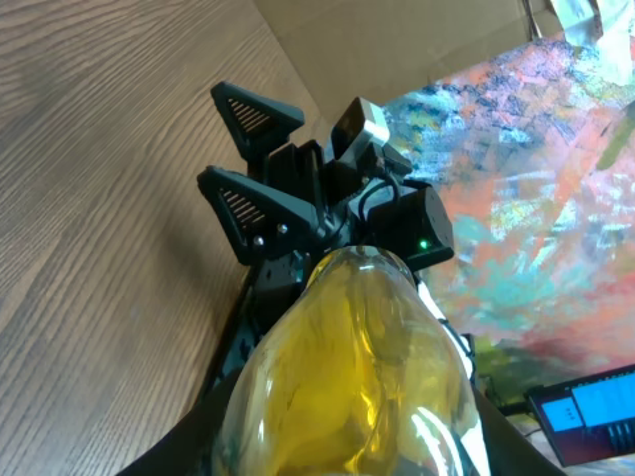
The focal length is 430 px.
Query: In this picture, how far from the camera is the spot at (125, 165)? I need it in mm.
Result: 465 millimetres
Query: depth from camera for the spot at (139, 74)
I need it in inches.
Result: 20.4 inches
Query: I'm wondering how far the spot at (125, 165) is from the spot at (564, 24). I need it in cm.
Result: 76.3 centimetres
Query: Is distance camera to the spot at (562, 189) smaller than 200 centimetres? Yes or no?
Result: yes
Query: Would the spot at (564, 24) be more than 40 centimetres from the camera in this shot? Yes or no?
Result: yes
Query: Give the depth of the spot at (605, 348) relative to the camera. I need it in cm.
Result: 111.4 centimetres
